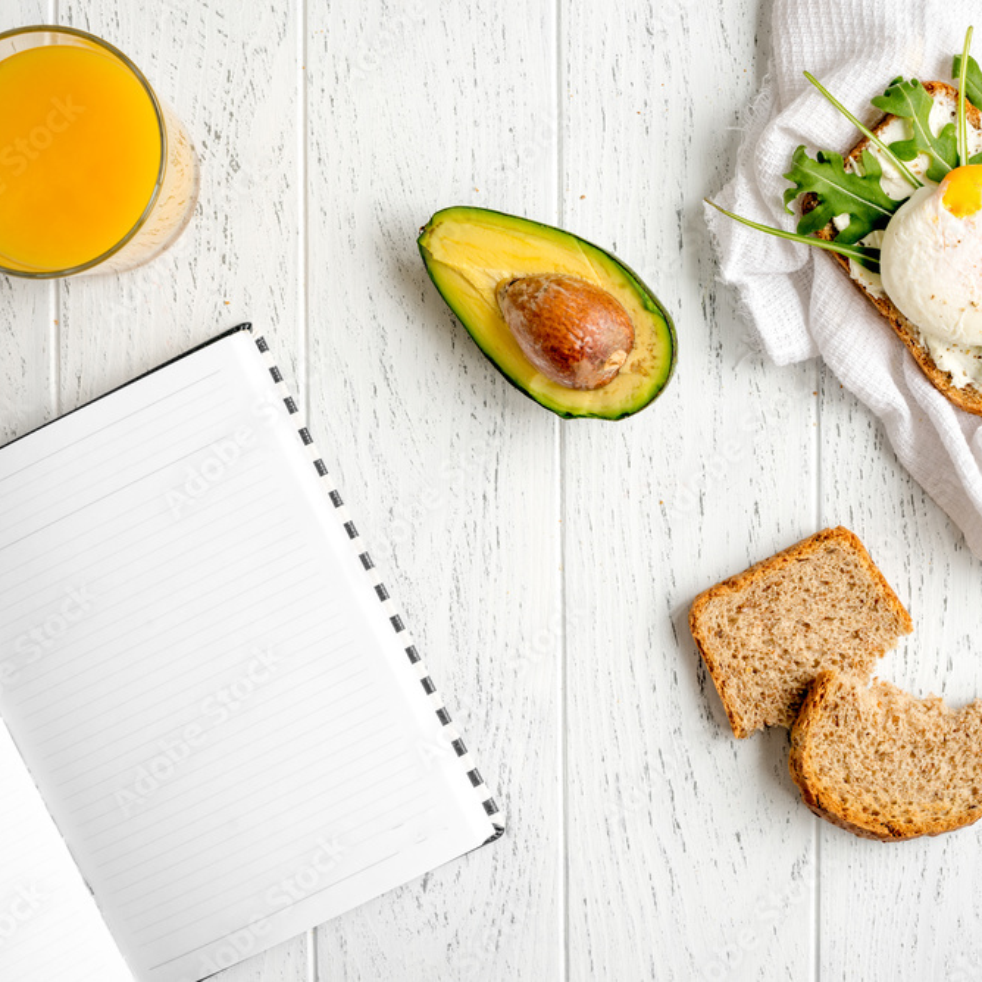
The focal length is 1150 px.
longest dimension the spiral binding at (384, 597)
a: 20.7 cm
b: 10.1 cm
a: 20.7 cm
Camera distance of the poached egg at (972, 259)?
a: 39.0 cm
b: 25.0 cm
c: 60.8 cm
a: 39.0 cm
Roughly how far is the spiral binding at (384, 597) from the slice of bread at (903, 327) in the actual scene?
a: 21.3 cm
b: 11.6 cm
a: 21.3 cm
